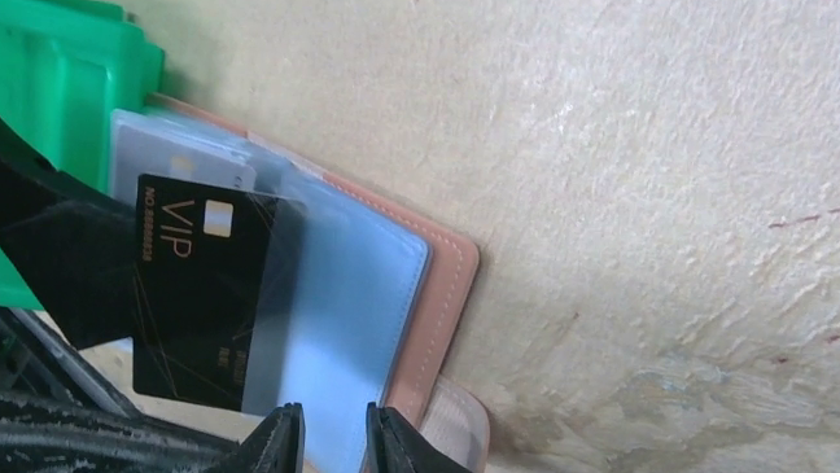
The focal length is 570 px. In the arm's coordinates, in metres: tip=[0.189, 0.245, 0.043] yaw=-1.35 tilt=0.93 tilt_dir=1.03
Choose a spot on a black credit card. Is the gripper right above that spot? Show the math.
Black credit card: at (209, 233)
Going straight down, the gripper lands at: (408, 365)
Offset right in the picture: about -0.057 m
Offset up in the picture: about 0.037 m
Picture right, in the arm's axes = (cos(yaw), sin(yaw)) = (cos(-1.35), sin(-1.35)) = (0.219, -0.976)
Picture up, in the arm's axes = (-sin(yaw), cos(yaw)) = (0.976, 0.219)
Move = offset right * picture right + offset up * picture up = -0.057 * (0.219, -0.976) + 0.037 * (0.976, 0.219) = (0.024, 0.064) m
Target = tip + move = (0.189, 0.245) + (0.024, 0.064) = (0.213, 0.309) m
Length of the move = sqrt(0.024^2 + 0.064^2) = 0.068 m
Lined up (within 0.02 m)? 0.068 >= 0.02, so no
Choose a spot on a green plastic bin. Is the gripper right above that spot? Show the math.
Green plastic bin: at (60, 62)
Going straight down, the gripper lands at: (408, 365)
Offset right in the picture: about -0.122 m
Offset up in the picture: about 0.094 m
Picture right, in the arm's axes = (cos(yaw), sin(yaw)) = (cos(-1.35), sin(-1.35)) = (0.219, -0.976)
Picture up, in the arm's axes = (-sin(yaw), cos(yaw)) = (0.976, 0.219)
Move = offset right * picture right + offset up * picture up = -0.122 * (0.219, -0.976) + 0.094 * (0.976, 0.219) = (0.065, 0.140) m
Target = tip + move = (0.189, 0.245) + (0.065, 0.140) = (0.254, 0.385) m
Length of the move = sqrt(0.065^2 + 0.140^2) = 0.154 m
Lined up (within 0.02 m)? 0.154 >= 0.02, so no
